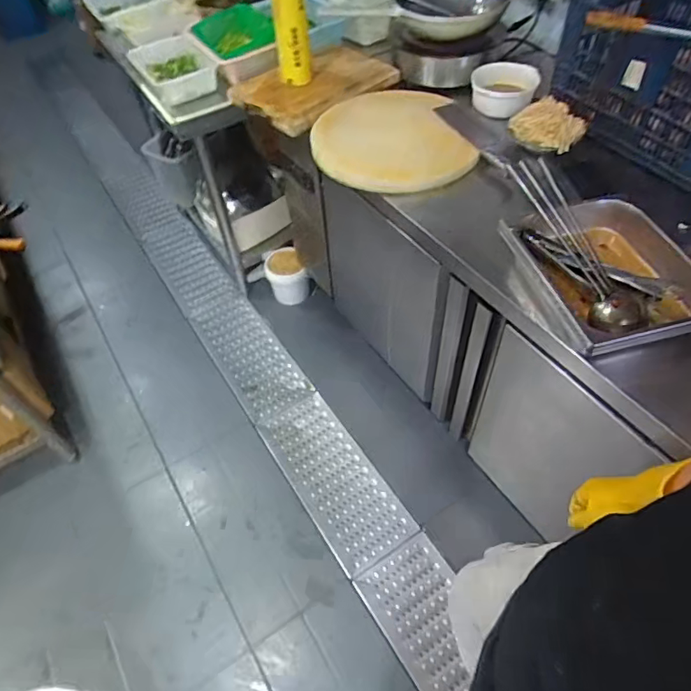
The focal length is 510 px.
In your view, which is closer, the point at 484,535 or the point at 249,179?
the point at 484,535

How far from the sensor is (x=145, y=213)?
91.70 inches

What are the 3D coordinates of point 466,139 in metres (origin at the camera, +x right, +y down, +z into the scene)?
(0.276, -0.467, 1.163)

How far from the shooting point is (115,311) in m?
2.07

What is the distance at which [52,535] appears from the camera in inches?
57.14

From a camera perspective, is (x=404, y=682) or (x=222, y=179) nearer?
(x=404, y=682)

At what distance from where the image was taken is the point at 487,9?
1233mm

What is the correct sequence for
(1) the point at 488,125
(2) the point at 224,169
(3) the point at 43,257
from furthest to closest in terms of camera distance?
(3) the point at 43,257 → (2) the point at 224,169 → (1) the point at 488,125

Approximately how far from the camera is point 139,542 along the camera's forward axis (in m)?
1.45

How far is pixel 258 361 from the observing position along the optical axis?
1.79m

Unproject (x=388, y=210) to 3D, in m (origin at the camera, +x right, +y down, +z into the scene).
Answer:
(0.096, -0.299, 1.137)

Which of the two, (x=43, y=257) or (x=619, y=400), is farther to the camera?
(x=43, y=257)

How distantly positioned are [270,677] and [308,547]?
30.9cm

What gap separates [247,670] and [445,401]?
2.717 ft

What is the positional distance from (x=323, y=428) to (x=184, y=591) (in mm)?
587

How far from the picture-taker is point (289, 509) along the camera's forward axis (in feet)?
4.84

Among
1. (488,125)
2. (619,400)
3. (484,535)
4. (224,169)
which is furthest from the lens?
(224,169)

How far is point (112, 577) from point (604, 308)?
1364 millimetres

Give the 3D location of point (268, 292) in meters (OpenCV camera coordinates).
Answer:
(-0.295, -0.204, 1.963)

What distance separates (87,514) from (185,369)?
1.813ft

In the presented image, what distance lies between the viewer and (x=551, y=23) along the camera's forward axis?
4.443 ft

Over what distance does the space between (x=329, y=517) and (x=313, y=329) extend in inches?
26.93

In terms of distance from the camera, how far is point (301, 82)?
1.39 metres
